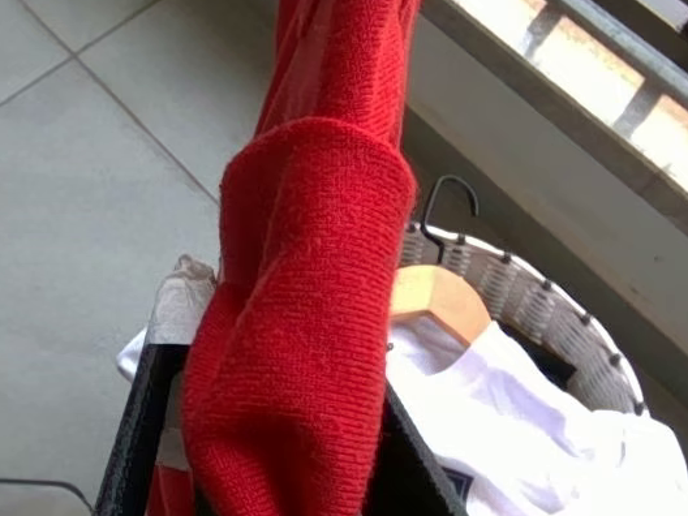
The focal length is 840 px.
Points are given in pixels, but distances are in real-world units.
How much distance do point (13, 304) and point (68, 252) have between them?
0.09 metres

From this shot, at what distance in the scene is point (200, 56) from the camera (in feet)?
3.76

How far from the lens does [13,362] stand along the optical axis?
943 millimetres

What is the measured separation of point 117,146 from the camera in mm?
1079

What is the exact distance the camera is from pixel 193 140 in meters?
1.08

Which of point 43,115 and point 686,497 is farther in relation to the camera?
point 43,115

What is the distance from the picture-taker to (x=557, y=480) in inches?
24.35

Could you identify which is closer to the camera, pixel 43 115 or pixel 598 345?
pixel 598 345

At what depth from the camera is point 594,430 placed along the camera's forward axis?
64.1cm

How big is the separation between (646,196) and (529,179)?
0.426 ft

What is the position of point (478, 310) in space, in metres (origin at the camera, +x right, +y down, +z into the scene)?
(0.100, 0.042, 0.677)

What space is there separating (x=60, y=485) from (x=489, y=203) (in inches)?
23.21

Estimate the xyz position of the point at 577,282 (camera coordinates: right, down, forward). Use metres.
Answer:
(0.258, 0.030, 1.024)

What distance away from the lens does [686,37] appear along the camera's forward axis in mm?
855

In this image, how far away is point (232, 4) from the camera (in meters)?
1.19

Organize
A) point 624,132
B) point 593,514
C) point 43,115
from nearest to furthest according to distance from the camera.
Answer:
point 593,514
point 624,132
point 43,115

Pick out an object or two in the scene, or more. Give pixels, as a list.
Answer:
- garment (306, 400)

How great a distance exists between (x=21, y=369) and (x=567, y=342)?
0.60 m
